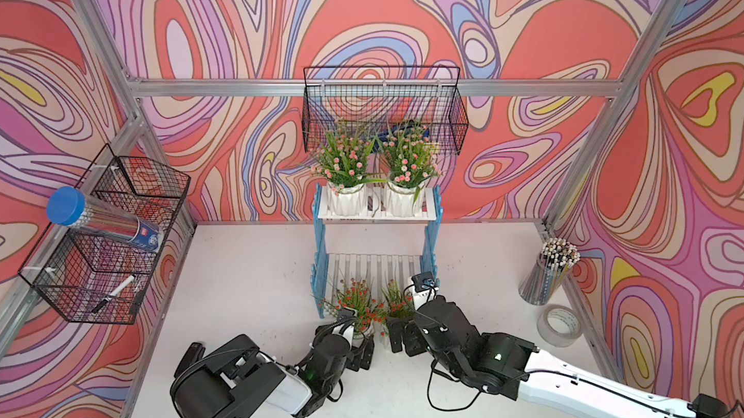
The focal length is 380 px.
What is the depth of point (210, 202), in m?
1.199
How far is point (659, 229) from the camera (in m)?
0.817
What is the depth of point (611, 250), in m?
0.975
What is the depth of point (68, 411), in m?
0.738
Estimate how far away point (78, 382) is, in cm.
76.7
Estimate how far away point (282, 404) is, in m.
0.614
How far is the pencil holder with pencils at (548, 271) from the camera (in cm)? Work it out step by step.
Endpoints: (529, 300), (568, 242)
True size ~ 18.6 cm
Size in the image = sqrt((568 - 529)**2 + (300 - 242)**2) = 70 px
Distance from the camera = focal length * true size / size in the image = 380 * 18.6 / 70 = 101.0 cm
